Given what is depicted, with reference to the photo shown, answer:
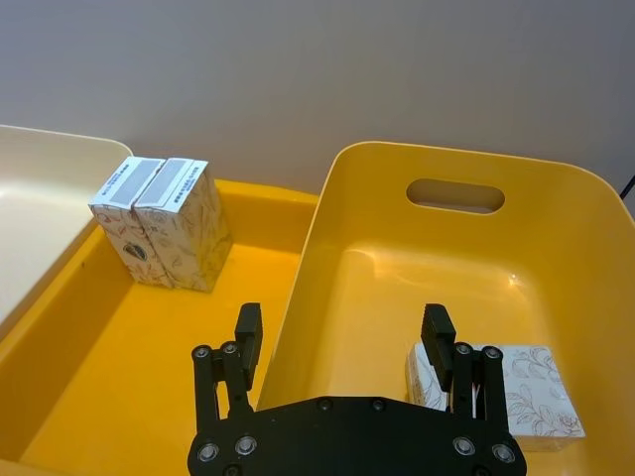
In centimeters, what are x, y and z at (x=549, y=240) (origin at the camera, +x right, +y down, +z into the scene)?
(19.3, 0.2, 32.5)

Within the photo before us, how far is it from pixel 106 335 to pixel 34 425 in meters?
0.075

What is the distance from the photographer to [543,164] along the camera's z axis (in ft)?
0.968

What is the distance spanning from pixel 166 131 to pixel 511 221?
31.7cm

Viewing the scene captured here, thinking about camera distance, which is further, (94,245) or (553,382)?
(94,245)

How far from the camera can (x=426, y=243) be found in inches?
14.47

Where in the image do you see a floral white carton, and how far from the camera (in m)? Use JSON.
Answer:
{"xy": [520, 393], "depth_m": 0.255}

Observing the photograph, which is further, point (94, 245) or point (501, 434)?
point (94, 245)

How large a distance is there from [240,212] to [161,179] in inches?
3.13

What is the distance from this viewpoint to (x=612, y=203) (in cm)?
27.0

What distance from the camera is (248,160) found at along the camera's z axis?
0.360 metres

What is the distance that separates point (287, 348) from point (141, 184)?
6.83 inches

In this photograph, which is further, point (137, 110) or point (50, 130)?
point (50, 130)

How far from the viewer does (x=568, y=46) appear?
0.781ft

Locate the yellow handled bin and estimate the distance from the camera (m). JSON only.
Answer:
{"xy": [556, 259], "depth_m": 0.323}

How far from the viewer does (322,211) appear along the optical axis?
27.3 cm

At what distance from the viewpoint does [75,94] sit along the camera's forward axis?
1.137ft

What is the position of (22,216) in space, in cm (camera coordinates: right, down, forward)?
(-31.6, -2.3, 41.1)

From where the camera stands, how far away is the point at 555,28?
0.763 ft
